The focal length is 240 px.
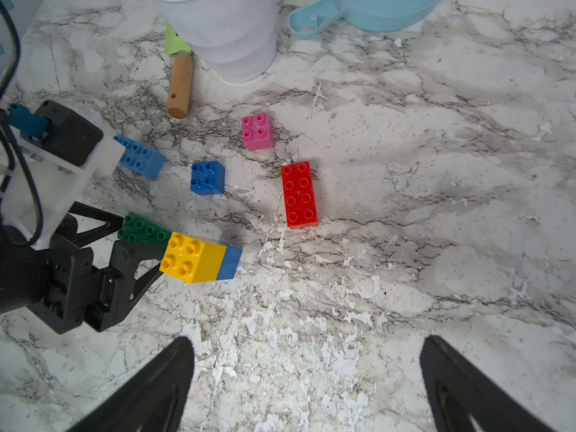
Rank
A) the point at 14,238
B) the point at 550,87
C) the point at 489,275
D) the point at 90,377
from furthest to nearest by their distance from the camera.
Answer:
the point at 90,377, the point at 550,87, the point at 489,275, the point at 14,238

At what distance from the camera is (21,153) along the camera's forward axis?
18.4cm

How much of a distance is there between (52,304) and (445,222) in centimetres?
34.5

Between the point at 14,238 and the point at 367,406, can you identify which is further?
the point at 367,406

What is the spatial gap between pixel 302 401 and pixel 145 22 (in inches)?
20.34

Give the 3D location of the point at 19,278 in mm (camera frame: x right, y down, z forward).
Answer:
(-185, 40, 177)

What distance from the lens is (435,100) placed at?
26.3cm

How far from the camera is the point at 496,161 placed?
0.780ft

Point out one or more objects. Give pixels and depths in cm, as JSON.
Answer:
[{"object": "dark blue brick", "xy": [230, 262], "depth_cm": 25.4}]

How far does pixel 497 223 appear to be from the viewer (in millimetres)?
227

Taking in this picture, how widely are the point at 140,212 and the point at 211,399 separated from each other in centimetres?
21.5

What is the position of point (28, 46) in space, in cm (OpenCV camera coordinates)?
(-42.2, -25.7, 41.6)

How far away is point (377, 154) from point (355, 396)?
0.227 meters

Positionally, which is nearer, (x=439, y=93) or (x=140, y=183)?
(x=439, y=93)

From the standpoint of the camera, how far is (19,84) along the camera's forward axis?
402 millimetres

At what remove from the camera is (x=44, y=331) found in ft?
1.004

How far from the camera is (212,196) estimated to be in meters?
0.296

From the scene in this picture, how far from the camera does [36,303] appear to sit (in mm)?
197
